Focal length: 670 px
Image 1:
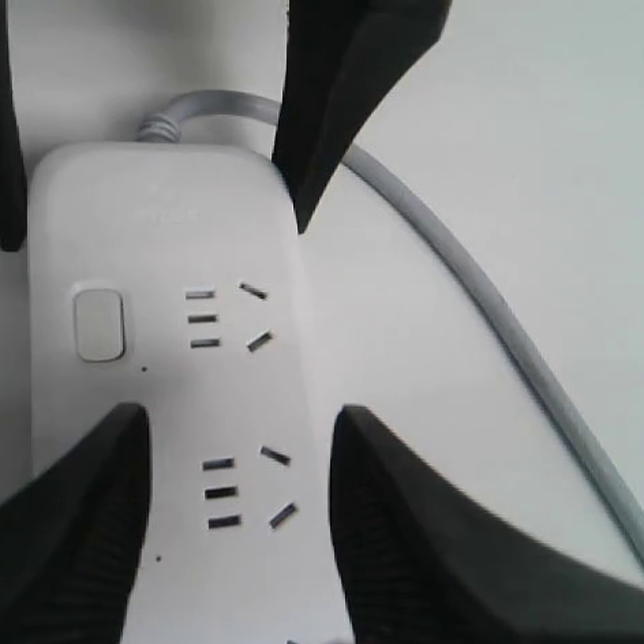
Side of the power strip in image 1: left.
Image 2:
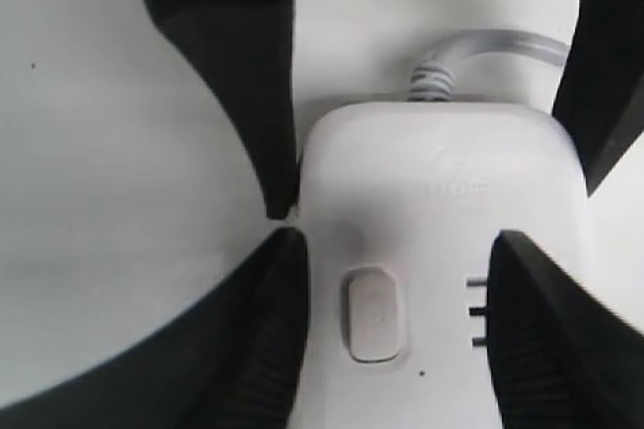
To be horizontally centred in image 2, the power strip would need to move left.
